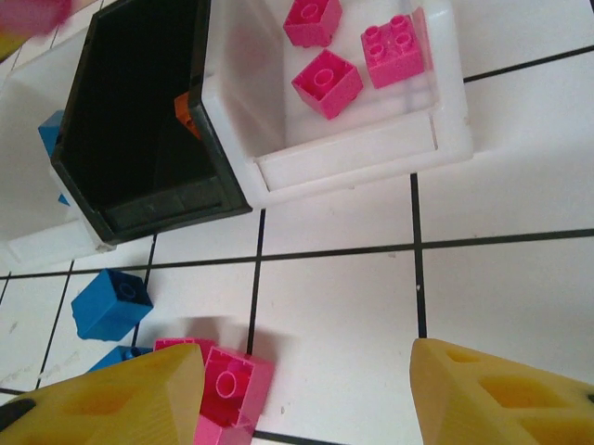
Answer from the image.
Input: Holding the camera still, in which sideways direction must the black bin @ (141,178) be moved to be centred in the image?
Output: Right
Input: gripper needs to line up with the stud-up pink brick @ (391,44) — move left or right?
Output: Right
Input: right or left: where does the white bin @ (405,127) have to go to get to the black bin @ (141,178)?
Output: Left
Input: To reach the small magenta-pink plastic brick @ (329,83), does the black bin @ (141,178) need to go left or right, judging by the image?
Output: Right
